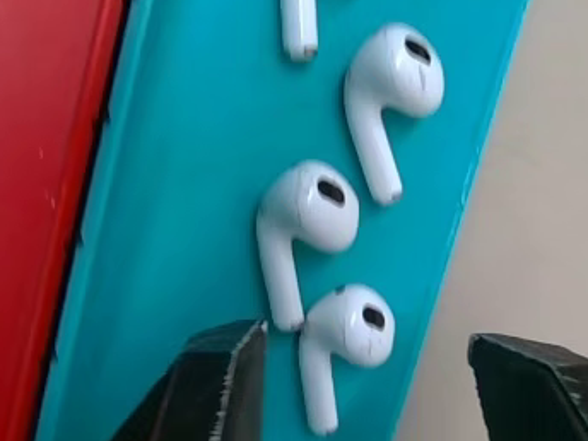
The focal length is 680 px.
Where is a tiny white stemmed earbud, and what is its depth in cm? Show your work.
Position in the image: (349, 325)
Endpoints: (304, 395), (377, 294)
Apparent span = sqrt((377 - 304)^2 + (395 - 294)^2) = 125 px
Real span: about 2.4 cm
Distance from the camera = focal length * real span / apparent span = 680 * 2.4 / 125 = 13.1 cm
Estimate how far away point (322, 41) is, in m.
0.12
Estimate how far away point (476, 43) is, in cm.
13.1
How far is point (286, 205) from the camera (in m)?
0.12
